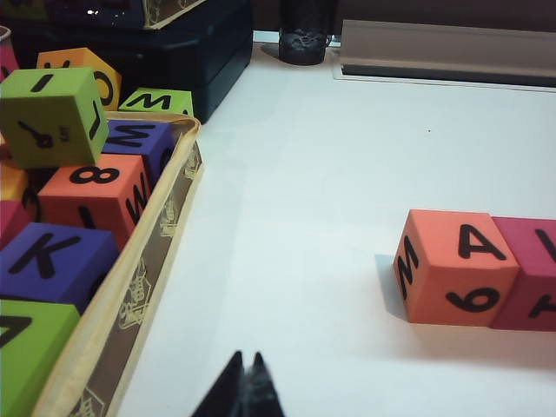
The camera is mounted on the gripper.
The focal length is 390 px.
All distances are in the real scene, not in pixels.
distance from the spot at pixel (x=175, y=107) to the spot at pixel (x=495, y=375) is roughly 324 mm
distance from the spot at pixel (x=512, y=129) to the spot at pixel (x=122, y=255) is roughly 464 mm
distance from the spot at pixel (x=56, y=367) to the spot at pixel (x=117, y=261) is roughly 69 mm
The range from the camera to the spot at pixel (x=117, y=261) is 217 mm.
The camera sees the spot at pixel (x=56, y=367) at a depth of 158 mm.
